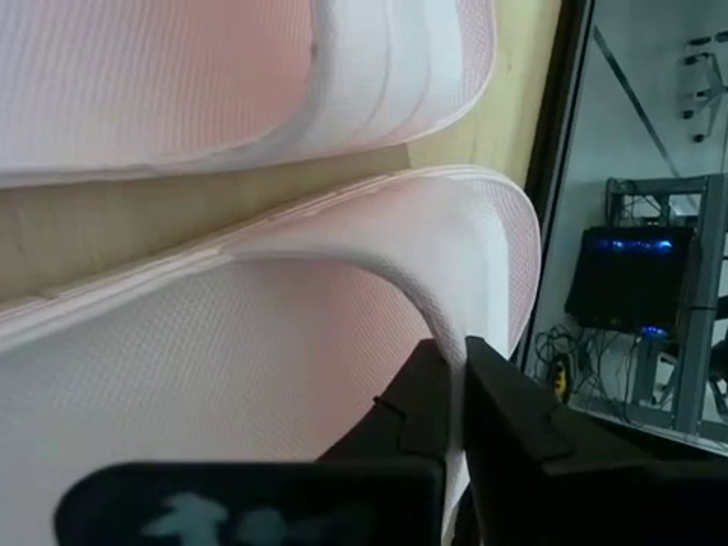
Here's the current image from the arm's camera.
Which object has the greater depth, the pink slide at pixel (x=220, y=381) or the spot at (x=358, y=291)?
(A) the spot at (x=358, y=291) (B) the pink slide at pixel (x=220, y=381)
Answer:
A
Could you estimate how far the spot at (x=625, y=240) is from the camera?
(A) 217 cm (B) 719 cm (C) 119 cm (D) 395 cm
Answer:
A
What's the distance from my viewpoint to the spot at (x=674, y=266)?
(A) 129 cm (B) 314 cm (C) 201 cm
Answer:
C
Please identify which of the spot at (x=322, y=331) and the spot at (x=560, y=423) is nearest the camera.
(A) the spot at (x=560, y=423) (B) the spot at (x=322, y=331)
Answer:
A
